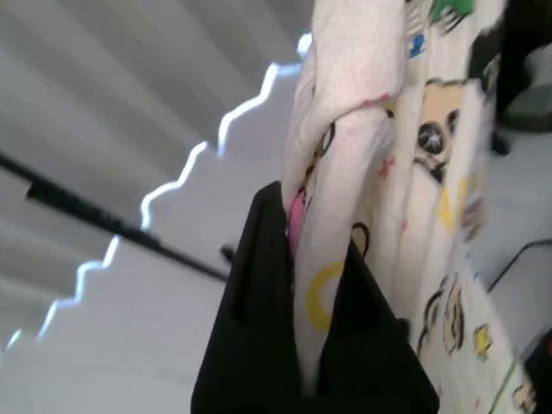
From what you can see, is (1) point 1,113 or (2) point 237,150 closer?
(1) point 1,113

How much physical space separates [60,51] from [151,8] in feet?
0.889

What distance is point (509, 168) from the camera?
1.059 m

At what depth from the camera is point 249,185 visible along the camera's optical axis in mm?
1384

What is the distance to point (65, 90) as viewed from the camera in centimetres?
110.6

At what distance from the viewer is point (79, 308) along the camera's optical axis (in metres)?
1.464

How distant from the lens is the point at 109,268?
147.7 cm

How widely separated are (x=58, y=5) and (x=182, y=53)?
0.373 metres

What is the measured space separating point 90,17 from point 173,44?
0.253m

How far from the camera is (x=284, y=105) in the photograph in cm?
145.7

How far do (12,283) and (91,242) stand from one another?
28.6cm

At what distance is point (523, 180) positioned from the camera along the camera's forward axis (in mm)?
1035

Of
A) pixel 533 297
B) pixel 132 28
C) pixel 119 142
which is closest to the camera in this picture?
pixel 533 297

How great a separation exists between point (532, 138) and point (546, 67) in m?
0.442

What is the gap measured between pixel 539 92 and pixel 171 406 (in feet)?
3.850

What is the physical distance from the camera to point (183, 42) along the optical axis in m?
1.235

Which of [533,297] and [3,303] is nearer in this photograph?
[533,297]

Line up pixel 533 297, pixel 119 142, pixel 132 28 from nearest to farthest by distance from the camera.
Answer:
pixel 533 297, pixel 132 28, pixel 119 142

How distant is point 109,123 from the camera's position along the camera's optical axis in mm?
1241

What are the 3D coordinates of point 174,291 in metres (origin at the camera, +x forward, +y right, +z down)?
(1.329, -0.331, 0.277)

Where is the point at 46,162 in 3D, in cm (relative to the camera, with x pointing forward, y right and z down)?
(118.7, -68.1, -13.1)

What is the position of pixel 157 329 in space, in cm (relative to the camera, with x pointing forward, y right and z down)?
(129.4, -37.7, 38.9)

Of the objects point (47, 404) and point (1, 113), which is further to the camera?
point (47, 404)
